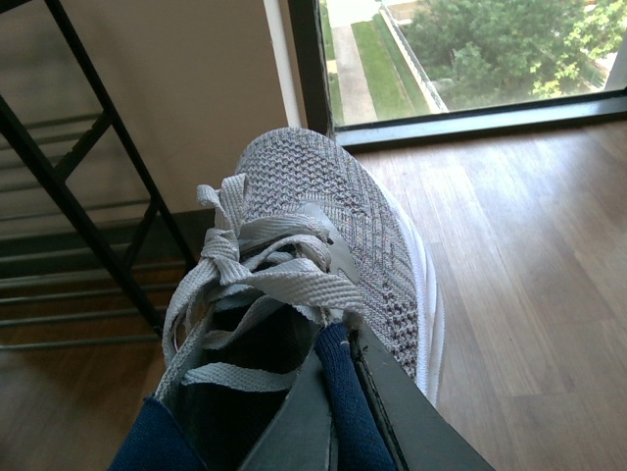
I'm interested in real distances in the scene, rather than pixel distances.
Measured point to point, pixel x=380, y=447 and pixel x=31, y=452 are 80 centimetres apart.
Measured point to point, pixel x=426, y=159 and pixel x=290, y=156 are 89 centimetres apart.
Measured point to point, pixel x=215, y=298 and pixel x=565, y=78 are 143 centimetres apart.
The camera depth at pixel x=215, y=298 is 11 centimetres.
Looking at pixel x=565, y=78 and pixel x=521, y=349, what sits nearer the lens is pixel x=521, y=349.
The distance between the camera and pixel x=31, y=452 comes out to 63 centimetres.
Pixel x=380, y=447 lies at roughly 6 centimetres from the camera.
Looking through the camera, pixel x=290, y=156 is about 18 centimetres away.
